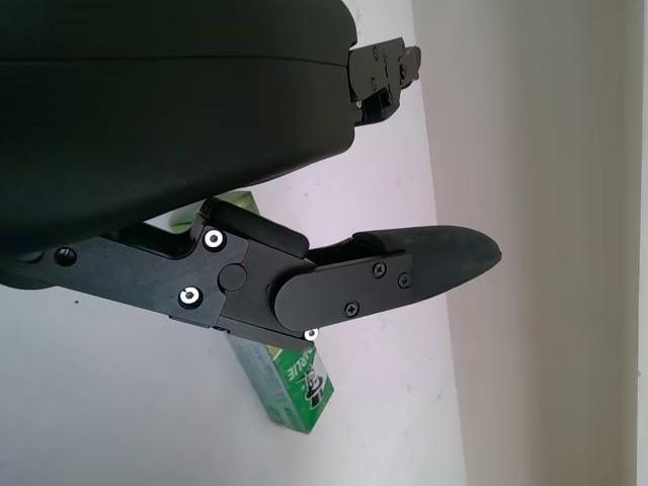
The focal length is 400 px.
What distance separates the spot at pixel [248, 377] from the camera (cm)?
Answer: 12.6
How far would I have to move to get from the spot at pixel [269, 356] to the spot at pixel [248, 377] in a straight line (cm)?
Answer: 1.9
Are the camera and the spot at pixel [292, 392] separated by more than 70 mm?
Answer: yes
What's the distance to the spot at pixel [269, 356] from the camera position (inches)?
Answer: 4.4
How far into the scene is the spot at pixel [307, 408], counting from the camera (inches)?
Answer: 4.9
